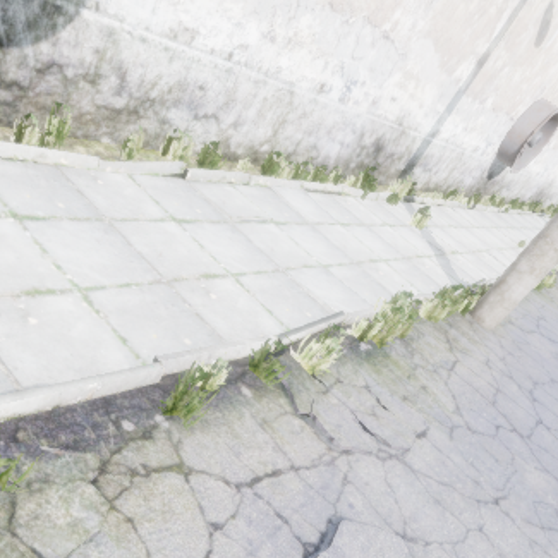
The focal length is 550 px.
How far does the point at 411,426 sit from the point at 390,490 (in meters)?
1.04

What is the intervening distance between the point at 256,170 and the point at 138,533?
7.72 metres

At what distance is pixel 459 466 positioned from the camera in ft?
17.2

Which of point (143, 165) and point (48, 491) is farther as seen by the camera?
point (143, 165)

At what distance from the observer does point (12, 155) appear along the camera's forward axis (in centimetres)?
570

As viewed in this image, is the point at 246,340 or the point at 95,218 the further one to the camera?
the point at 95,218

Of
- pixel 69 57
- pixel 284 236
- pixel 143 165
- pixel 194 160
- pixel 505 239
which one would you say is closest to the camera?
pixel 69 57

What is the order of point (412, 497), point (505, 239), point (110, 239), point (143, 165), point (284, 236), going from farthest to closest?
point (505, 239) > point (284, 236) > point (143, 165) > point (110, 239) > point (412, 497)

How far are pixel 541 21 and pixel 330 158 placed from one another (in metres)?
6.94

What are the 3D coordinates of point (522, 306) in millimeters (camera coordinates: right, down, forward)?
(4986, 667, 11825)

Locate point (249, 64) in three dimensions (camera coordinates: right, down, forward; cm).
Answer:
(-45, -292, 848)

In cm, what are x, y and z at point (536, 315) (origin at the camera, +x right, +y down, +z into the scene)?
(528, 84, 1184)

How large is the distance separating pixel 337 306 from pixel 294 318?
35.2 inches

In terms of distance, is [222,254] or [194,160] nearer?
[222,254]

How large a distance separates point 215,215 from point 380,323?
253cm

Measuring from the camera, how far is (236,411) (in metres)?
4.18

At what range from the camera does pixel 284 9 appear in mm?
8336

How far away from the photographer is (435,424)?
567cm

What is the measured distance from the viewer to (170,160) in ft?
26.5

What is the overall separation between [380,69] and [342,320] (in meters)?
6.30

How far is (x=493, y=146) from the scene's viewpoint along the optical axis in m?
18.5

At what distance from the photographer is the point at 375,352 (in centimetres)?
636

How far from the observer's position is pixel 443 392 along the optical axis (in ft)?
21.1
